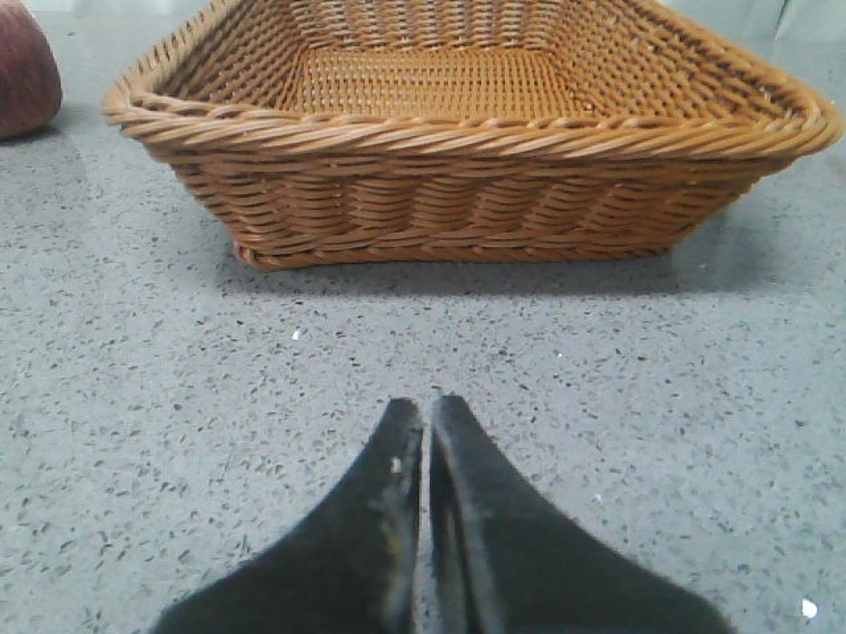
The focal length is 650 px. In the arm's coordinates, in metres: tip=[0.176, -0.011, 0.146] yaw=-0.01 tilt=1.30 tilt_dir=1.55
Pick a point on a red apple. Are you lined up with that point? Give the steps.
Red apple: pixel (31, 85)
Going straight down, the gripper lands at: (408, 603)
Offset right in the picture ~ -0.196 m
Offset up in the picture ~ 0.254 m
Picture right, in the arm's axes = (cos(yaw), sin(yaw)) = (cos(-0.01), sin(-0.01)) = (1.000, -0.010)
Picture up, in the arm's axes = (-sin(yaw), cos(yaw)) = (0.010, 1.000)
Move = offset right * picture right + offset up * picture up = -0.196 * (1.000, -0.010) + 0.254 * (0.010, 1.000) = (-0.193, 0.256) m
Target = tip + move = (0.176, -0.011) + (-0.193, 0.256) = (-0.017, 0.245) m
Length of the move = sqrt((-0.193)**2 + 0.256**2) = 0.321 m
Lined up (within 0.02 m)? 0.321 >= 0.02, so no
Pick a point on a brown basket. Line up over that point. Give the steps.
Brown basket: pixel (353, 131)
Going straight down, the gripper lands at: (408, 603)
Offset right in the picture ~ -0.021 m
Offset up in the picture ~ 0.104 m
Picture right, in the arm's axes = (cos(yaw), sin(yaw)) = (cos(-0.01), sin(-0.01)) = (1.000, -0.010)
Picture up, in the arm's axes = (-sin(yaw), cos(yaw)) = (0.010, 1.000)
Move = offset right * picture right + offset up * picture up = -0.021 * (1.000, -0.010) + 0.104 * (0.010, 1.000) = (-0.020, 0.104) m
Target = tip + move = (0.176, -0.011) + (-0.020, 0.104) = (0.156, 0.093) m
Length of the move = sqrt((-0.020)**2 + 0.104**2) = 0.106 m
Already lined up (within 0.02 m)? 0.106 >= 0.02, so no
